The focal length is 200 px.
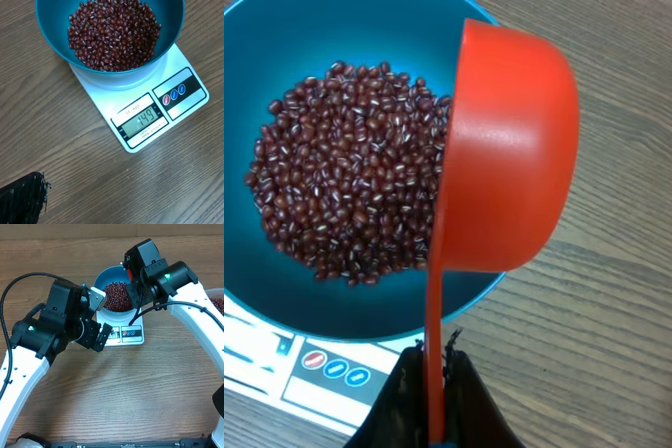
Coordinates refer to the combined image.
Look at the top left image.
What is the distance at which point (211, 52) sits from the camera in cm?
31.4

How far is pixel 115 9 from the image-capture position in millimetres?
277

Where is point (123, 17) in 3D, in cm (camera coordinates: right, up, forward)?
(1.6, 12.8, 27.3)

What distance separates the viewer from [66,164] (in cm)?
30.6

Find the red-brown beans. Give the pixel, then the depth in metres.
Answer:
(112,34), 0.266 metres

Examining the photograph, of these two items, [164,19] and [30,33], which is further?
[30,33]

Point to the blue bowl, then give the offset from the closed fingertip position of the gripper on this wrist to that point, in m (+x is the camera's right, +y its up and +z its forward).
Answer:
(46, 18), offset (-0.088, 0.141, 0.149)

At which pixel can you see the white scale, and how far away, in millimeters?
(186, 65), 291 millimeters

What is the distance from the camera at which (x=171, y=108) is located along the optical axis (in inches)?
11.34

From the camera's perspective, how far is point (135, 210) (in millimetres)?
286

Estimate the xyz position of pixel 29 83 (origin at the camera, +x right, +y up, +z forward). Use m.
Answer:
(-0.123, 0.044, 0.331)

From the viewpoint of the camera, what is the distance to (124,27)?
26.8 centimetres

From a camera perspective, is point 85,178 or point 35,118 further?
point 35,118

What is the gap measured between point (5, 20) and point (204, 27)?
0.324m

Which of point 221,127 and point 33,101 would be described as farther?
point 33,101

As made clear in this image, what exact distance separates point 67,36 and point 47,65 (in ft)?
0.231

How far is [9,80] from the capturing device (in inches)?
13.15

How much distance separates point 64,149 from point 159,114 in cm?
14.8

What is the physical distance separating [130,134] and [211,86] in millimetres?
152

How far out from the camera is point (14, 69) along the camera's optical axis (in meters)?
0.336
